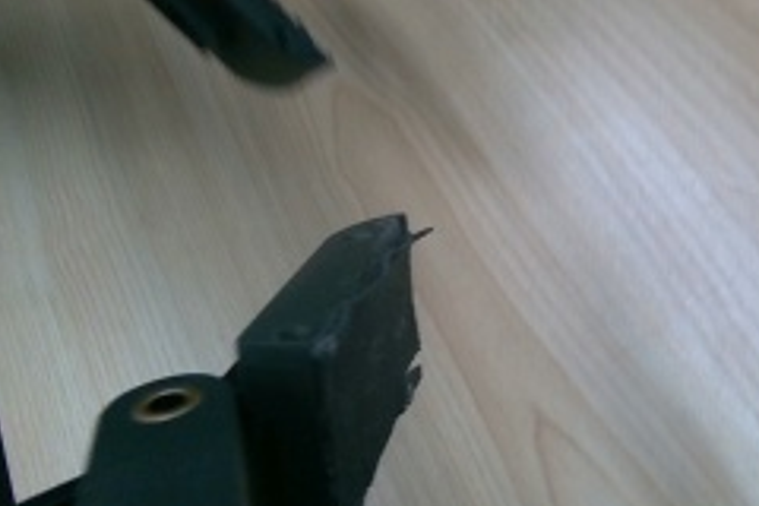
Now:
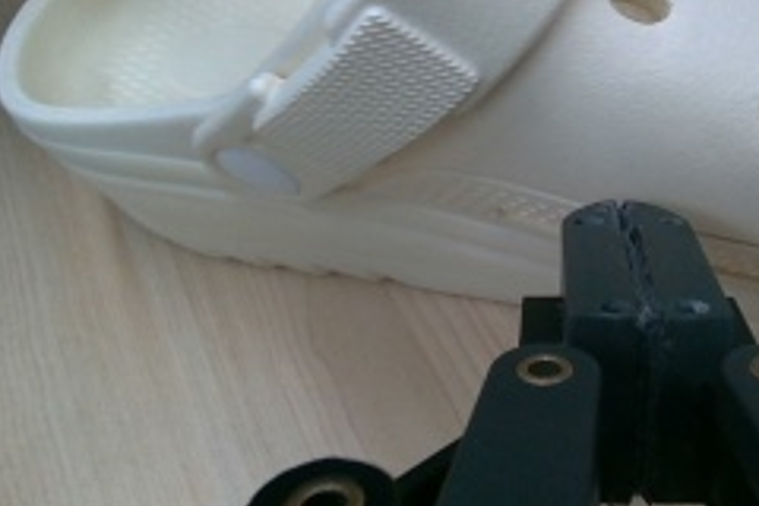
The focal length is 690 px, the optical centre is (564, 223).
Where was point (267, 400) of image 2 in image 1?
[301, 209]
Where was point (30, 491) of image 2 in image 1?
[102, 272]
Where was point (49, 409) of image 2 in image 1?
[113, 213]
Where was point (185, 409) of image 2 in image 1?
[232, 214]
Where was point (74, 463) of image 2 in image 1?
[139, 252]
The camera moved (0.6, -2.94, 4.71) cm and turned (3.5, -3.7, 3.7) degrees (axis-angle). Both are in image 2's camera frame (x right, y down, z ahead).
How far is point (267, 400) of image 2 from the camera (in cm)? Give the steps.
In image 1: (301, 209)
Lens distortion: small
Without the rotation = (301, 209) rotated by (-3.5, 3.7, -3.7) degrees = (352, 266)
Shift in y = 266 - 400 = -134 px
Pixels from centre = 266 - 223 = 43 px
Depth = (focal length * move down - pixels from centre * move ahead) / shift = (690 * (-2.94) - 43 * 4.71) / (-134) = (-2028.6 - 202.53) / (-134) = -2231.13 / (-134) = 16.7 cm
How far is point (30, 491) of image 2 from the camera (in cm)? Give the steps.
In image 1: (102, 272)
Lens distortion: small
Without the rotation = (102, 272) rotated by (-3.5, 3.7, -3.7) degrees = (166, 339)
Shift in y = 339 - 491 = -152 px
Pixels from centre = 339 - 223 = 116 px
Depth = (focal length * move down - pixels from centre * move ahead) / shift = (690 * (-2.94) - 116 * 4.71) / (-152) = (-2028.6 - 546.36) / (-152) = -2574.96 / (-152) = 16.9 cm
